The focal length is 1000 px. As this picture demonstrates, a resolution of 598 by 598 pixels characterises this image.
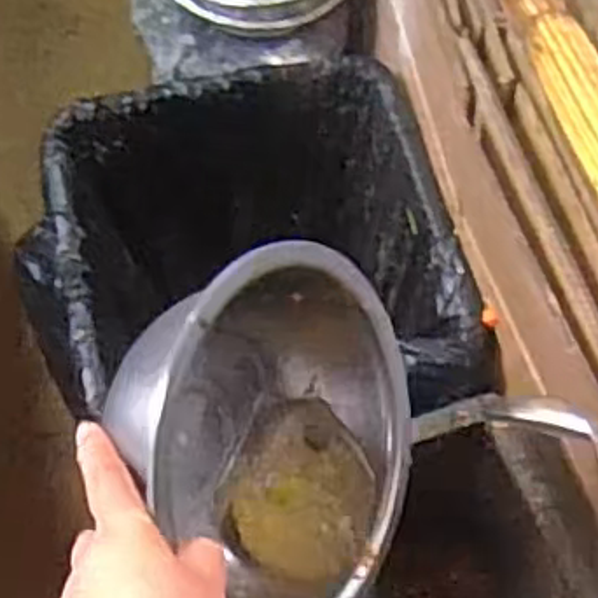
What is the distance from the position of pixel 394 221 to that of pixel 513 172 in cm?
33.6

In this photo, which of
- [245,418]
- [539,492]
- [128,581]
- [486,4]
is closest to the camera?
[128,581]

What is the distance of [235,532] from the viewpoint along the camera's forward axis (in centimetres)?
61.3

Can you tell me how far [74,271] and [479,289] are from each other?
0.40 meters

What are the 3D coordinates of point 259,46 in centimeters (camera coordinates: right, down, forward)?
(-4.9, -31.4, 127.1)

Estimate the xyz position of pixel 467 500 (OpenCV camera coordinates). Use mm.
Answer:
(203, 243, 1185)

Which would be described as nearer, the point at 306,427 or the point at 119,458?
the point at 119,458

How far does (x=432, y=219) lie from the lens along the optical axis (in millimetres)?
1042

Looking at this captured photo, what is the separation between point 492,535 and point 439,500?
0.248ft

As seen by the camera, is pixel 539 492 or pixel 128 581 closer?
pixel 128 581

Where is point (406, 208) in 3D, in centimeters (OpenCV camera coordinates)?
(11.7, -9.7, 109.0)

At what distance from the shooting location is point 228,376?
24.18 inches

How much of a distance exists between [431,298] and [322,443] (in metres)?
0.42

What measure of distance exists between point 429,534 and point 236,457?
2.076ft

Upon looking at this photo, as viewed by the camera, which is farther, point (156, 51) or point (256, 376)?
point (156, 51)

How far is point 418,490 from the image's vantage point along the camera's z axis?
1.21 m

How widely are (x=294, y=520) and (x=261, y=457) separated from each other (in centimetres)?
4.5

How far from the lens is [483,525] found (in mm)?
1176

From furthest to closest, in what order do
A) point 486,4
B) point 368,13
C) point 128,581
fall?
point 368,13
point 486,4
point 128,581

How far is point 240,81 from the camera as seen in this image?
1120 millimetres

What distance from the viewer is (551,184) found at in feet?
2.63

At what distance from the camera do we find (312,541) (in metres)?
0.61

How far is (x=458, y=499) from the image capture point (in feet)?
3.90
